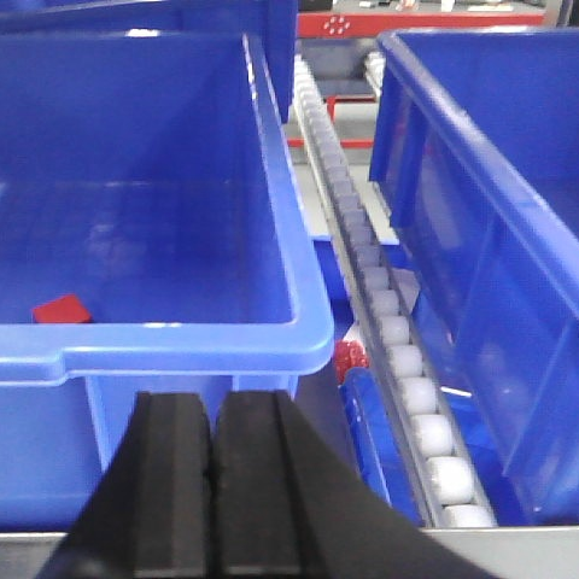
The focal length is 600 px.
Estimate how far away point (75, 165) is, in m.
0.70
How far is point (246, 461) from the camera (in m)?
0.09
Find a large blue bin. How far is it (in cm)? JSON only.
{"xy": [270, 18], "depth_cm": 67.7}
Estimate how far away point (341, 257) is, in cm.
63.3
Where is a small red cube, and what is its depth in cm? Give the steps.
Position in the image: (63, 310)
Opposite edges: (33, 308), (86, 308)
Span in the image = 86 - 33 = 53 px
Real span ≈ 4.3 cm
Distance = focal length × real span / span in the image = 600 × 4.3 / 53 = 48.7 cm
